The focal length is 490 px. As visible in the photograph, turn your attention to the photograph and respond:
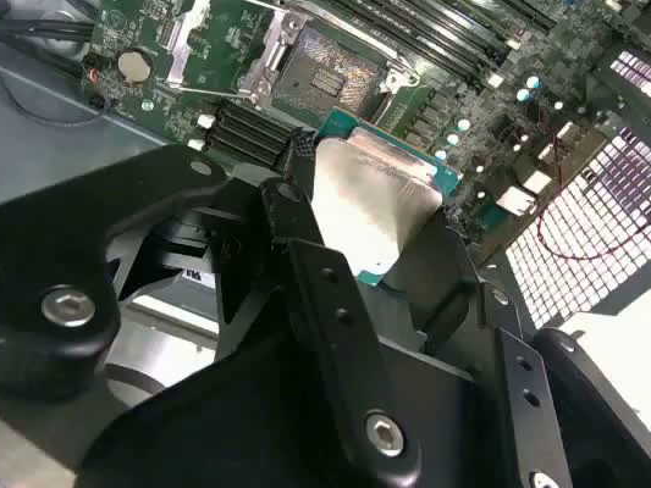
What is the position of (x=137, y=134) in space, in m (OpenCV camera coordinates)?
(-0.128, -0.075, 0.329)

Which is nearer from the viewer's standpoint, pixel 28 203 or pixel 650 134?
pixel 28 203

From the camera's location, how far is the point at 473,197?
358 mm

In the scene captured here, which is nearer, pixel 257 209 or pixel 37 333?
pixel 37 333

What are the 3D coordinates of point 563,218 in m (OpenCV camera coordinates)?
(0.149, -0.016, 0.299)

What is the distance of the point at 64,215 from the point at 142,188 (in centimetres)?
1.7

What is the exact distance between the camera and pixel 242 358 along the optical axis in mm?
74

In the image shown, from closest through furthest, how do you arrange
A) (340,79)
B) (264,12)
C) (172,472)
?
1. (172,472)
2. (264,12)
3. (340,79)

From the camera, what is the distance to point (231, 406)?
6.6 centimetres

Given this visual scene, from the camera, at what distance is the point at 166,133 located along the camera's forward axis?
33.8cm

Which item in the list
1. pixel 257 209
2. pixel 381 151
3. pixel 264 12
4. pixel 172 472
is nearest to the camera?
pixel 172 472

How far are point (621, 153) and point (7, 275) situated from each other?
30.8cm

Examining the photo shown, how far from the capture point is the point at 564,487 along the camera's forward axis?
69 millimetres

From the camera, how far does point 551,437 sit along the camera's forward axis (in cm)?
7.7

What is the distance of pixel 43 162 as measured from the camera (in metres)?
0.27

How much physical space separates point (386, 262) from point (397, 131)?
19.9cm

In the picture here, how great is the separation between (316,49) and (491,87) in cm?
11.0

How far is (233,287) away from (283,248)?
0.02 meters

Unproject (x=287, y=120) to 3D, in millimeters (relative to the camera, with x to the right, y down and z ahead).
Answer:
(-25, -84, 326)

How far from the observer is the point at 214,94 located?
316mm

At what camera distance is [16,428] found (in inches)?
2.13

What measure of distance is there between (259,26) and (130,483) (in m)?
0.29
